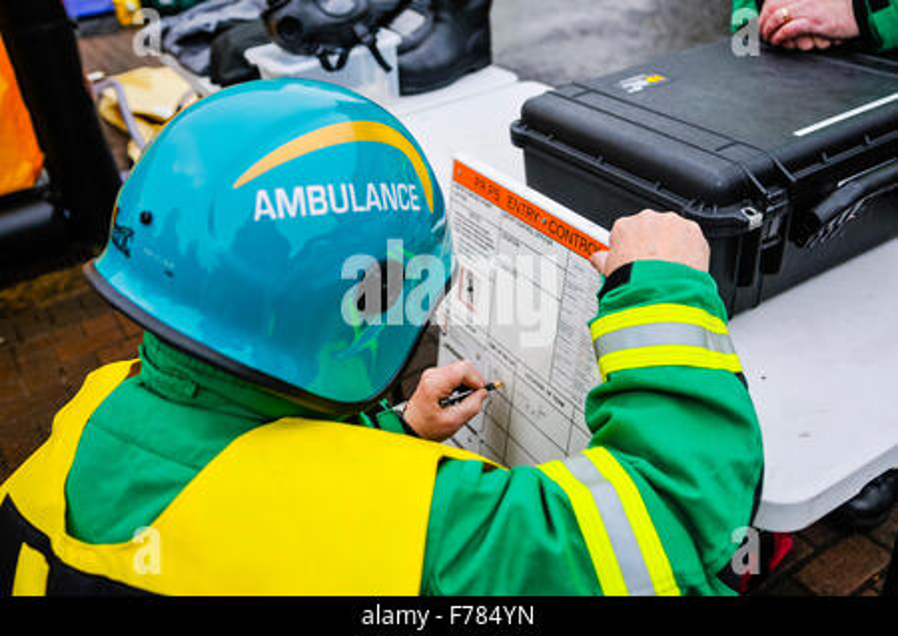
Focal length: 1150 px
1. Who's closer to the camera, the orange label on form at <527, 212> or the reflective stripe on sleeve at <663, 339>?
Pretty sure it's the reflective stripe on sleeve.
2. Can you tell me whether the printed form at <519, 314> or the safety helmet at <282, 240> is closer to the camera?
I'd say the safety helmet.
3. Say how far the orange label on form at <527, 212> is from the printed form at <519, 314>. A rough figure will do.
approx 109 millimetres
